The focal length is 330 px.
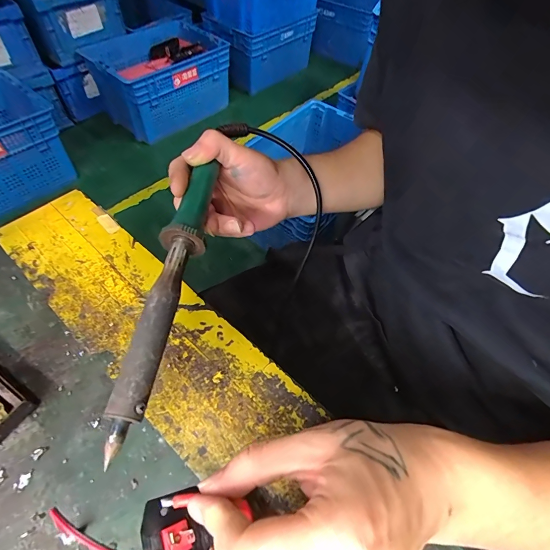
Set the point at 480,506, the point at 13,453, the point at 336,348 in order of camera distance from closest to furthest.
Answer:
the point at 480,506 → the point at 13,453 → the point at 336,348

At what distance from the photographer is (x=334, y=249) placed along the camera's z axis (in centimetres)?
47.4

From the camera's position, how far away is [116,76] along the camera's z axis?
1.426 meters

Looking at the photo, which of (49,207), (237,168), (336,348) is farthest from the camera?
(336,348)

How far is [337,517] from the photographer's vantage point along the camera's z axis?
13.2 centimetres

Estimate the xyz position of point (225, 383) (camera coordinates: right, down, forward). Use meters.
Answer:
(-0.037, 0.082, 0.249)

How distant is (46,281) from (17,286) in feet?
0.077

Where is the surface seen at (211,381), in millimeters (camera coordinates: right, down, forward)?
(-48, 80, 249)

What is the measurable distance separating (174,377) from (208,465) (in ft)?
0.218

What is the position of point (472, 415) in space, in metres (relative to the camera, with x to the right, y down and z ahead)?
(0.173, 0.123, 0.289)

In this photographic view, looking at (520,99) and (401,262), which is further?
(401,262)

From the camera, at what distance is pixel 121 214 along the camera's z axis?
1327 mm

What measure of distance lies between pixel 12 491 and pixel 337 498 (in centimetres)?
20.3

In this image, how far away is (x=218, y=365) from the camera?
0.841ft

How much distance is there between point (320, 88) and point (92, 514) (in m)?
2.237

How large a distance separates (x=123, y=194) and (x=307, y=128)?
899 mm

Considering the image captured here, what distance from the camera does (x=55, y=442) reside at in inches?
8.72

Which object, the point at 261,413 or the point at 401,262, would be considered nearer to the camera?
the point at 261,413

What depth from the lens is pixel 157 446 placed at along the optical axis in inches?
8.82

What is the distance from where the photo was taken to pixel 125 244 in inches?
12.60

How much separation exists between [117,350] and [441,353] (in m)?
0.280

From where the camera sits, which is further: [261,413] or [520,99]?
[261,413]

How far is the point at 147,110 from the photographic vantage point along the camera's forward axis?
145.1 centimetres
